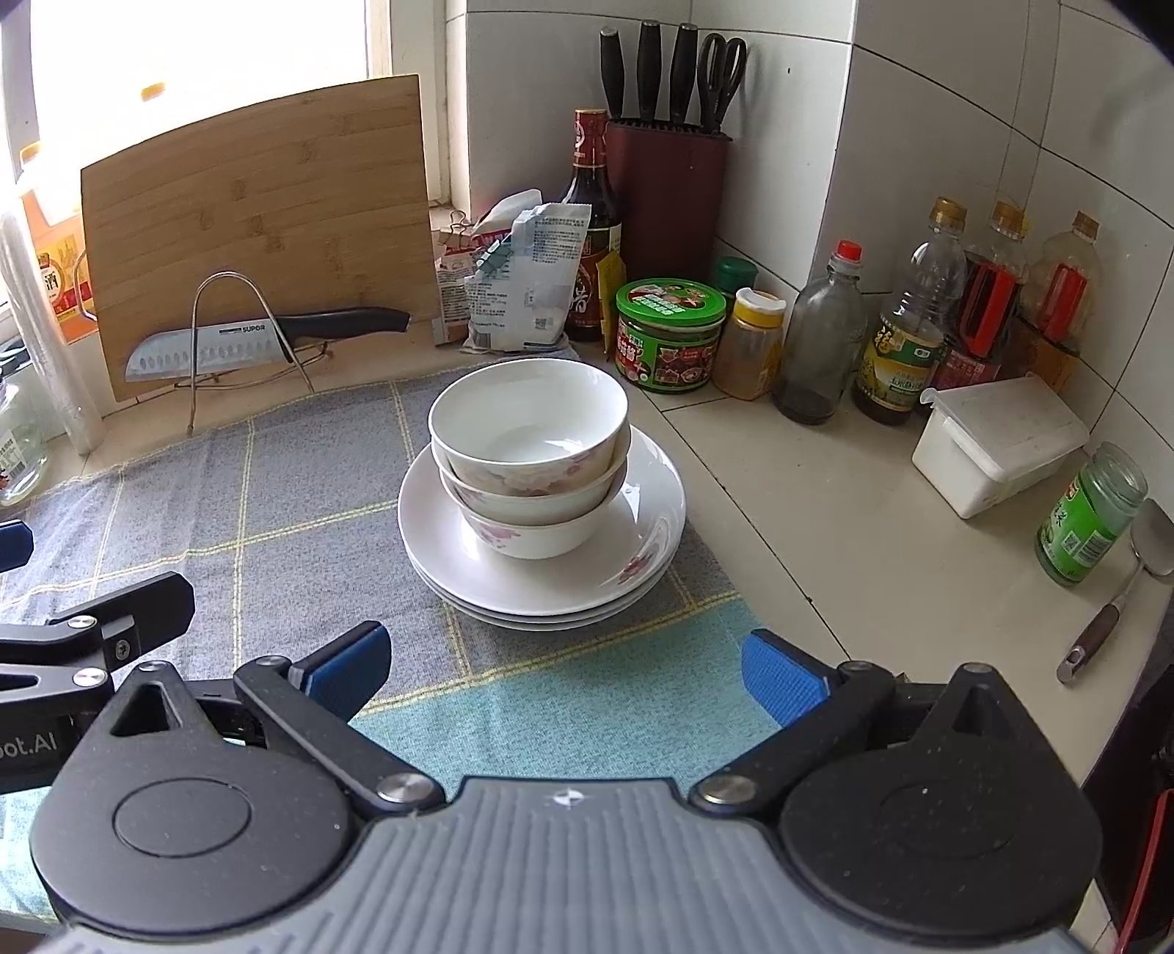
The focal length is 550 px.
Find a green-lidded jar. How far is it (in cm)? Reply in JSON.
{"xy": [670, 332], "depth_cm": 45.8}
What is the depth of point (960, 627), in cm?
32.7
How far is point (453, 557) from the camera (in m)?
0.335
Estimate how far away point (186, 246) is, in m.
0.379
